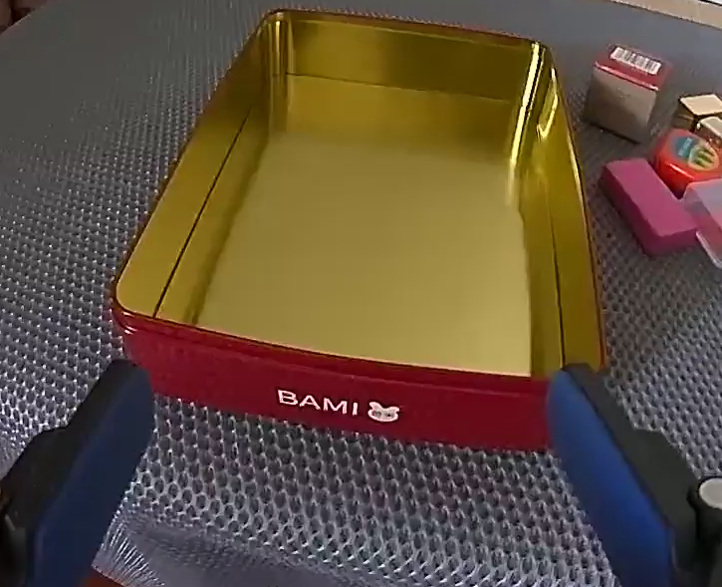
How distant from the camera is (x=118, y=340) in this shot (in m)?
0.284

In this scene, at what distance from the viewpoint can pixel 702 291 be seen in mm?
290

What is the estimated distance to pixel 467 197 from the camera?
34.0cm

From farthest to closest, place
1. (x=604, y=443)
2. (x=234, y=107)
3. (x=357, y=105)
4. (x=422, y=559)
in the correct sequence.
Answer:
1. (x=357, y=105)
2. (x=234, y=107)
3. (x=422, y=559)
4. (x=604, y=443)

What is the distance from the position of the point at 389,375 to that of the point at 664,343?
0.149 m

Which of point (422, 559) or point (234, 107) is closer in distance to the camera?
point (422, 559)

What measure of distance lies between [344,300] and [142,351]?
10.4cm

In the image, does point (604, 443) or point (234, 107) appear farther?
point (234, 107)

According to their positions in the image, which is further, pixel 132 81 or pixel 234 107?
pixel 132 81

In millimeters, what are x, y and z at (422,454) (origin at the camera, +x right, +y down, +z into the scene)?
(25, 67, 246)

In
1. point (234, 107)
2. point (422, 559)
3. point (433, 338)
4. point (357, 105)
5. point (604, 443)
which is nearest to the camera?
point (604, 443)

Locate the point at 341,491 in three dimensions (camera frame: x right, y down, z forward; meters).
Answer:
(-0.008, 0.080, 0.238)

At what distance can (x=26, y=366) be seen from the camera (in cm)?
27.6

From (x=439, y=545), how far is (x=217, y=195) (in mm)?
204

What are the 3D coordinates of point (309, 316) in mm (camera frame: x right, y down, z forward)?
(-25, 11, 293)

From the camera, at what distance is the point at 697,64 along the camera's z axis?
1.425 feet

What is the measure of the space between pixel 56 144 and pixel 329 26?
21.2 cm

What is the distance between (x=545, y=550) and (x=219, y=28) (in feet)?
1.538

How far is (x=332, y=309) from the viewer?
294 mm

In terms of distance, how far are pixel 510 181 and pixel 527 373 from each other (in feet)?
0.417

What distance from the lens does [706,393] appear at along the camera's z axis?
0.252m

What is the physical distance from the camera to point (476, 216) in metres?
0.331

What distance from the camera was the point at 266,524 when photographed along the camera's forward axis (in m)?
0.234
